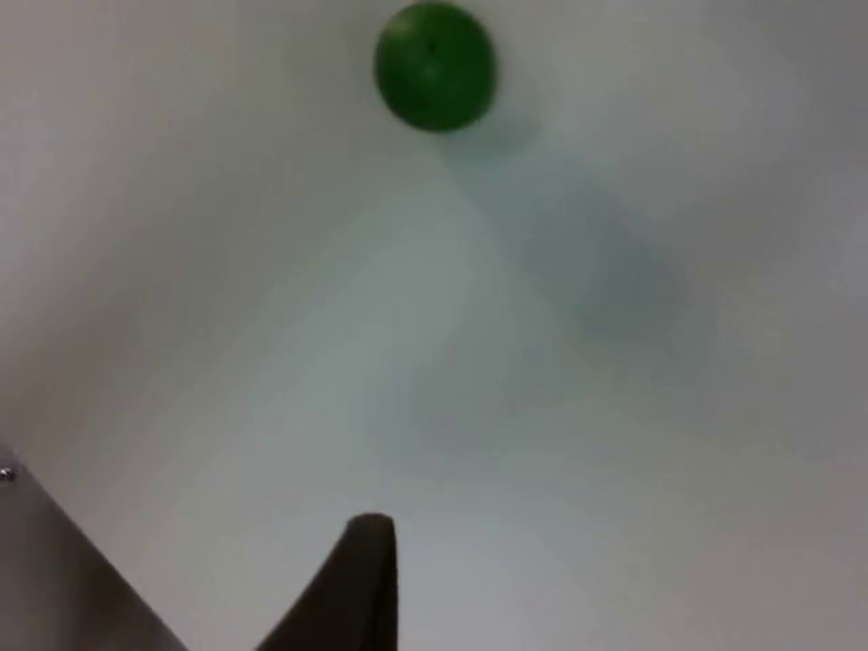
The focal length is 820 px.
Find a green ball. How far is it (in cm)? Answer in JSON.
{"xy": [436, 67], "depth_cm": 27.7}
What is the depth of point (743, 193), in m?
0.291
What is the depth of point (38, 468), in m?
0.297
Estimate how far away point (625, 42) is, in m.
0.301
